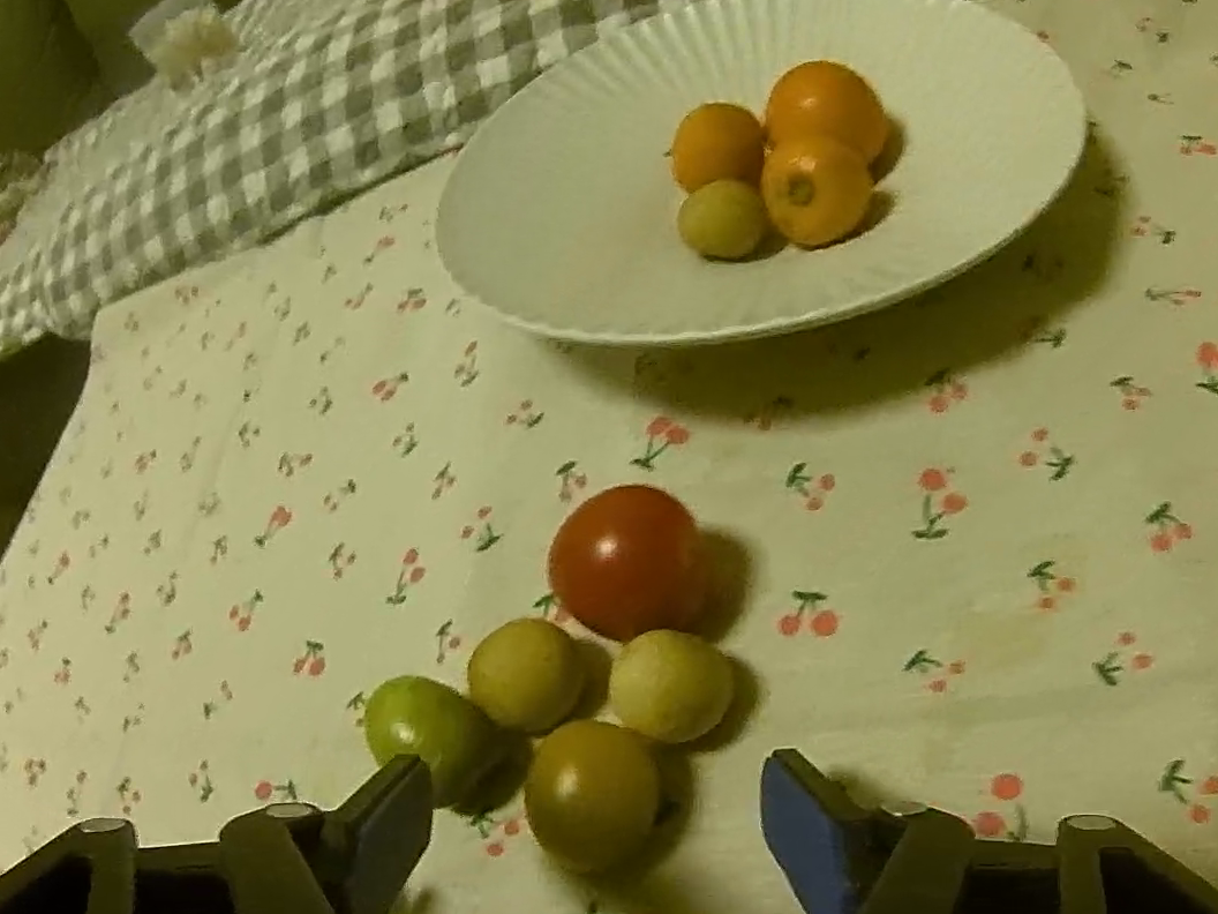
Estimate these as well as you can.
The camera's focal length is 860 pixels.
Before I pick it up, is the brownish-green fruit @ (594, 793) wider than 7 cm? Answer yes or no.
no
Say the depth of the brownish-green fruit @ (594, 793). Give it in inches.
6.4
